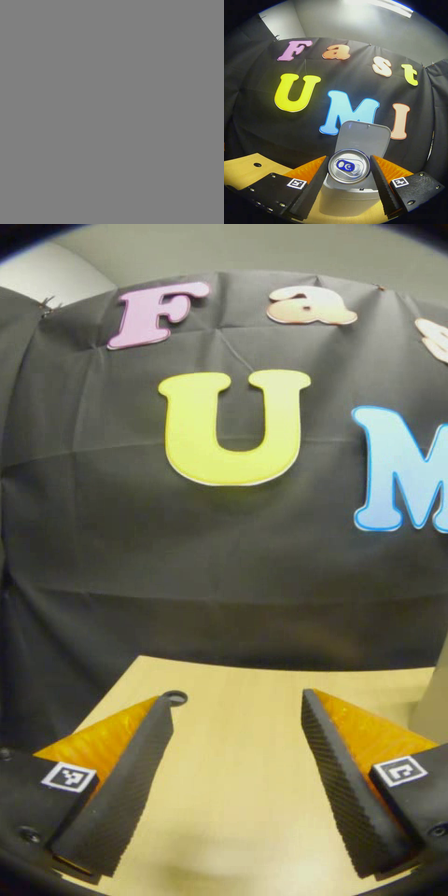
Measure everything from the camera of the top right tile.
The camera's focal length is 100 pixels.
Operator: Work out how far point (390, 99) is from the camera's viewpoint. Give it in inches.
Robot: Depth: 22.8 in.
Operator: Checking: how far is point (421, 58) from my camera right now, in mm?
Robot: 631 mm from the camera.
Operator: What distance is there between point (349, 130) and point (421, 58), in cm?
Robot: Looks like 123.2 cm.
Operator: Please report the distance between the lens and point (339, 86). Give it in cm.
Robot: Close to 60.0 cm.
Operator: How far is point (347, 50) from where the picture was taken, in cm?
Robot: It's about 64.7 cm away.
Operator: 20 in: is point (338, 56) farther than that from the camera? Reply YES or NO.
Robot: YES
